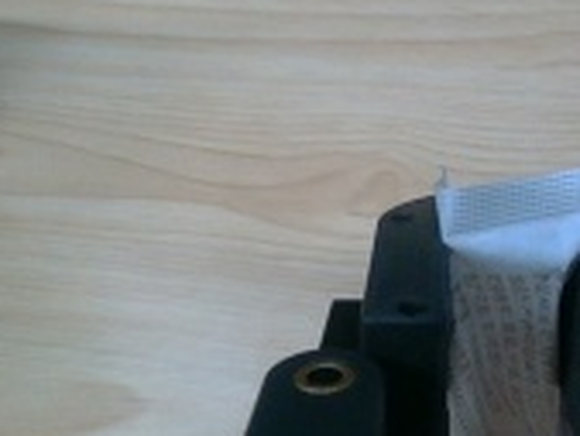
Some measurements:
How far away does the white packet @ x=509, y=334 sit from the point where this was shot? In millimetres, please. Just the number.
91
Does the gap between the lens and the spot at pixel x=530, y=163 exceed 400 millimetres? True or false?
false
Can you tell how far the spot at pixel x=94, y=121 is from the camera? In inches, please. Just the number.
8.5
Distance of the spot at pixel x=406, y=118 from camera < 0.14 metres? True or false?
false
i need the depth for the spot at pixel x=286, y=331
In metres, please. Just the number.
0.160
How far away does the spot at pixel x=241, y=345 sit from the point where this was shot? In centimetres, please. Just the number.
16.0
